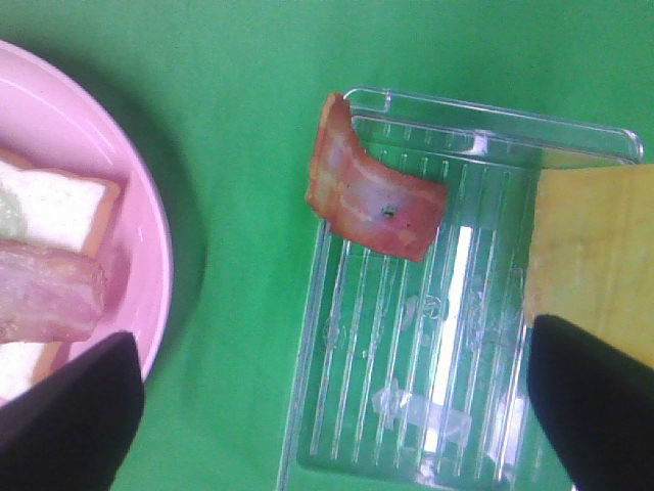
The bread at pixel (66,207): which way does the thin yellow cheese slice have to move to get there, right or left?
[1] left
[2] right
1
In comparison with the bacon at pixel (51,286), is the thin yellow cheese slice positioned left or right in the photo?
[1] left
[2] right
2
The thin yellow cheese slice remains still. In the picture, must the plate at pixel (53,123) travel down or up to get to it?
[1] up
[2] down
2
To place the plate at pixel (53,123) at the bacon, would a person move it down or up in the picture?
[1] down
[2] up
1
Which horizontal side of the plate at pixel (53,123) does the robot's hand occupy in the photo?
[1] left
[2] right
2
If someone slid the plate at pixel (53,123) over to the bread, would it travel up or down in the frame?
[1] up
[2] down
2
